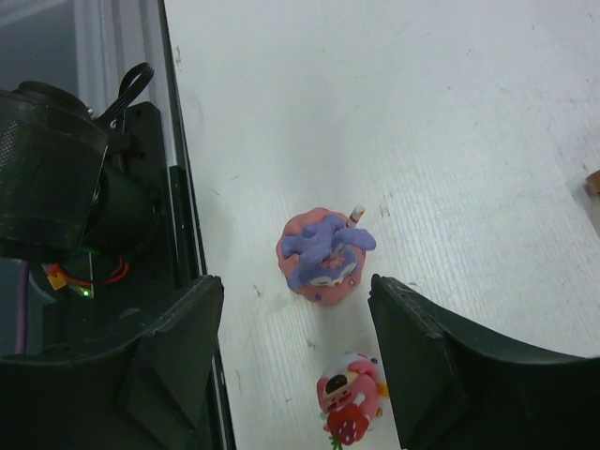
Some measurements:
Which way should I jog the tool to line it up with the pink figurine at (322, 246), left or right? right
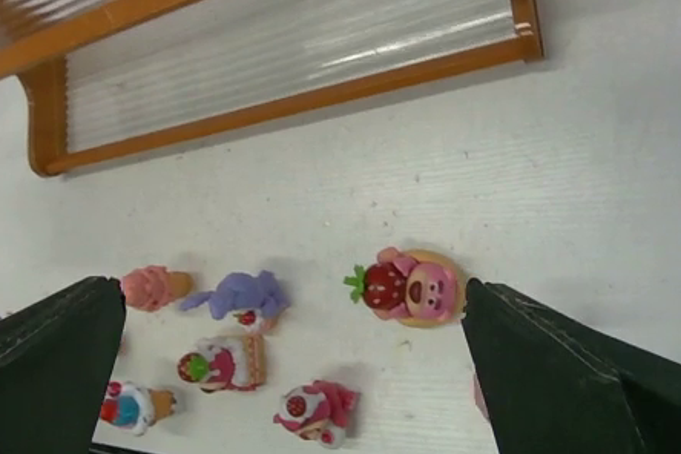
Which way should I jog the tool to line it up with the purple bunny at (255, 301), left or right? left
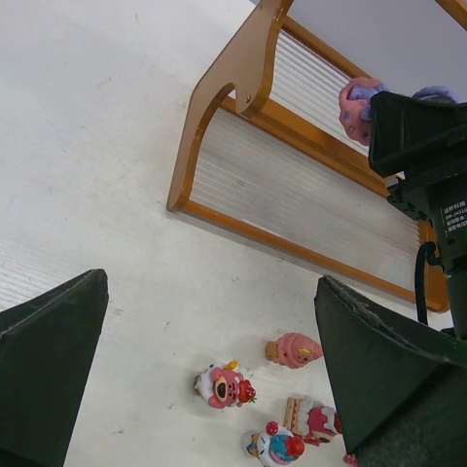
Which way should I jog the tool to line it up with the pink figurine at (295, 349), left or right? right
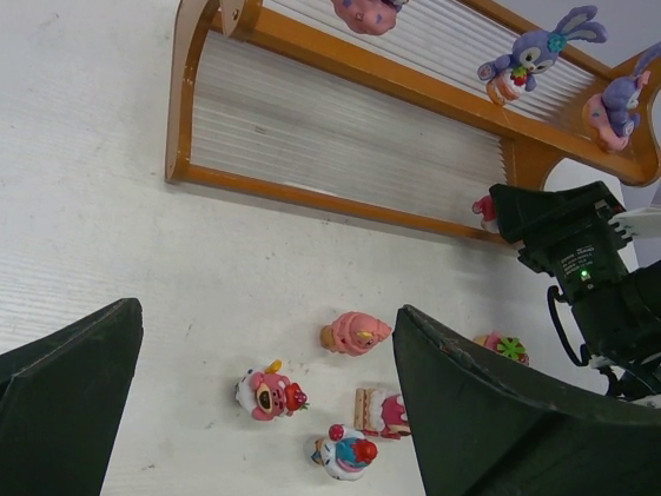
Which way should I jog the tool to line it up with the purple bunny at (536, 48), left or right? right
